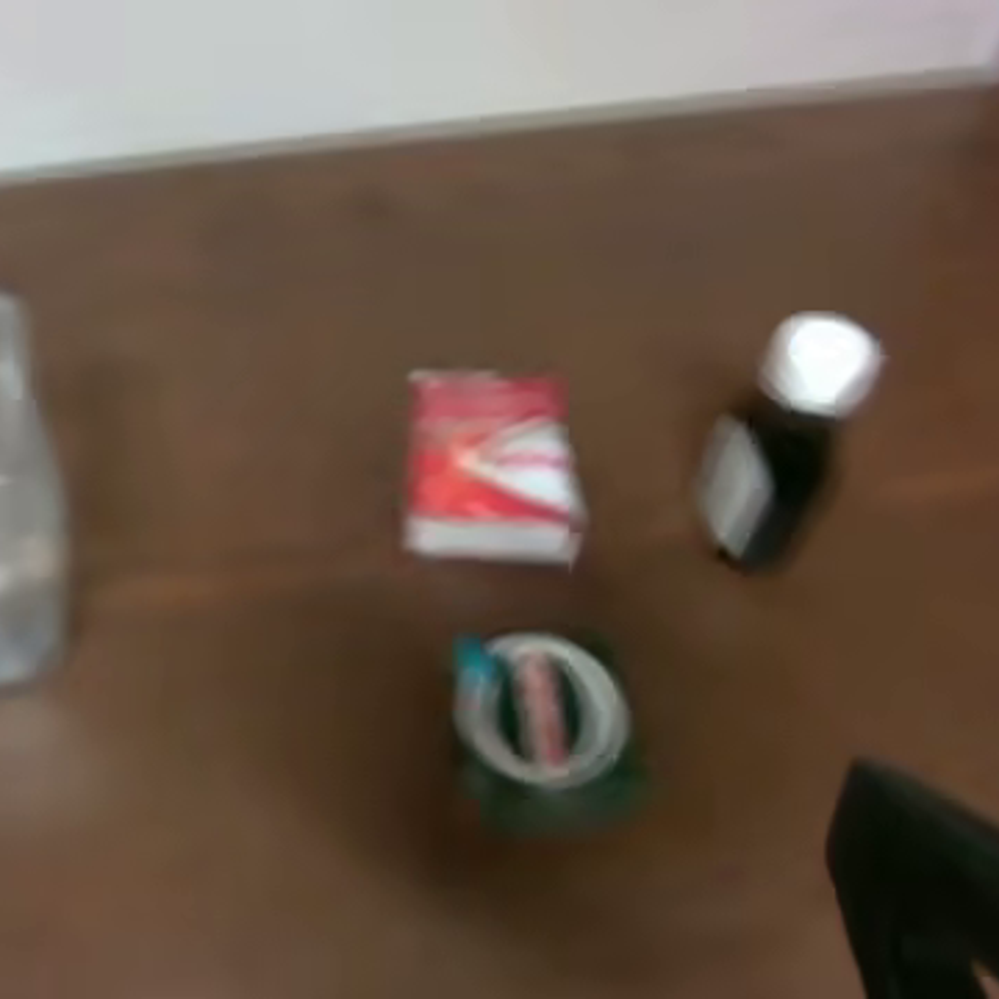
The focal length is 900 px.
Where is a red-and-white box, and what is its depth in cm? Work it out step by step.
Position in the image: (492, 467)
Opposite edges: (411, 463), (572, 469)
Apparent size = √((572 - 411)² + (469 - 463)²) = 161 px
True size ≈ 6.8 cm
Distance = focal length × true size / apparent size = 900 × 6.8 / 161 = 38.0 cm
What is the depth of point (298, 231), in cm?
54.2
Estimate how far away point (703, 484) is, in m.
0.397
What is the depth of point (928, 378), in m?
0.455
